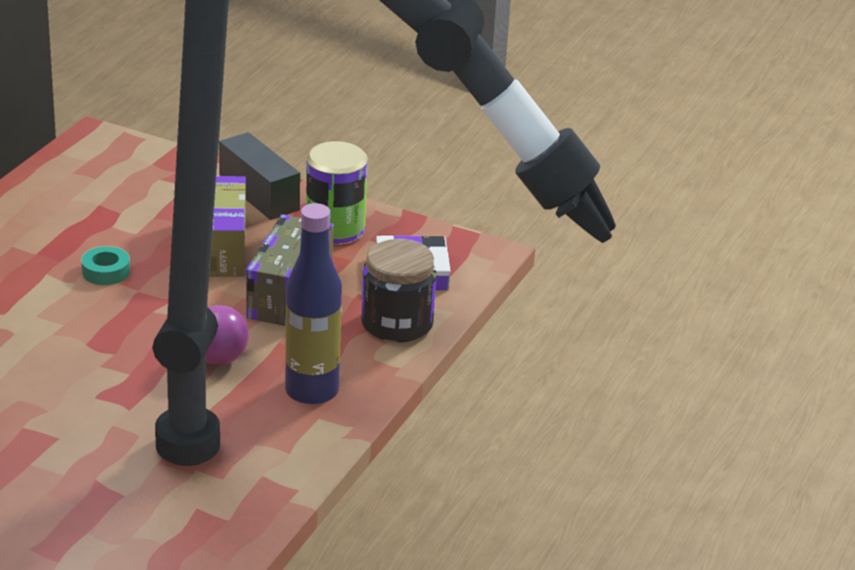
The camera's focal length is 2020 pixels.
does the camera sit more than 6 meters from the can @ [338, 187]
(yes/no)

no

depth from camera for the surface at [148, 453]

2.1 meters

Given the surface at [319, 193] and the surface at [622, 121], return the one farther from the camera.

the surface at [622, 121]

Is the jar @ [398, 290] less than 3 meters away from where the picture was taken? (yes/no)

yes

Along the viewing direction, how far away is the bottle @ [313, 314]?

2.2 meters

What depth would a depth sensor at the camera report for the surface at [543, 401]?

3.3 meters

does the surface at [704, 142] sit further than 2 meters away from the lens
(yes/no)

yes

